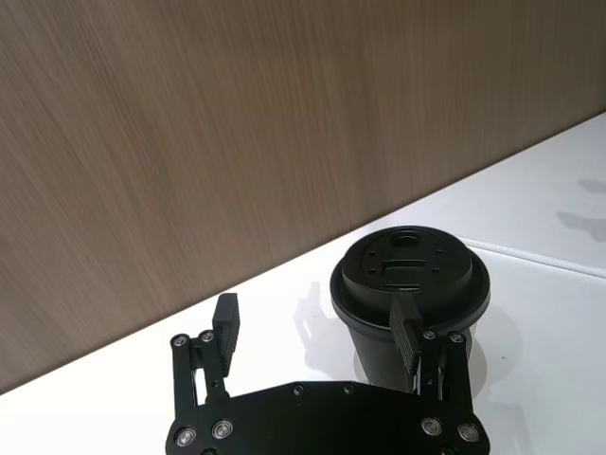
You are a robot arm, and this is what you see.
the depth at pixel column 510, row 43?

about 45.6 cm

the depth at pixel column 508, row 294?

about 30.6 cm

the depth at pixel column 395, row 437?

about 9.9 cm

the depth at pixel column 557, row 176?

about 48.1 cm

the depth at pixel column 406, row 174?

about 45.3 cm

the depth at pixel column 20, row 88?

about 26.8 cm

